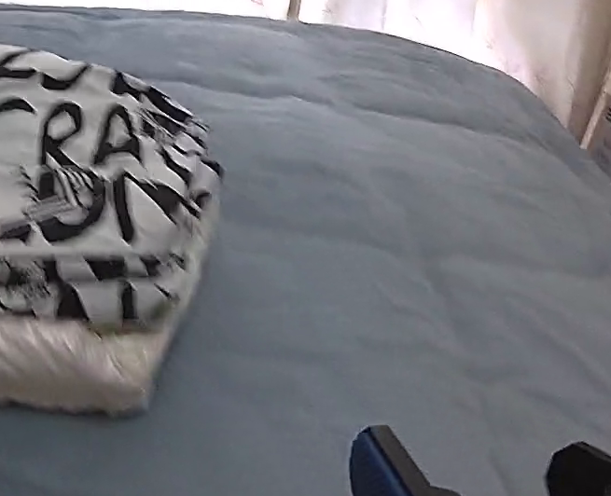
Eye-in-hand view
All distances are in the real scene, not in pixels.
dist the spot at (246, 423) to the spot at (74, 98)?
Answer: 14.2in.
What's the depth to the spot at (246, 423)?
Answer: 19.7in.
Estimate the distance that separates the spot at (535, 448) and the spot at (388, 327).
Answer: 8.6in.
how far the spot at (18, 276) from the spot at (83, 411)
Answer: 5.2in.
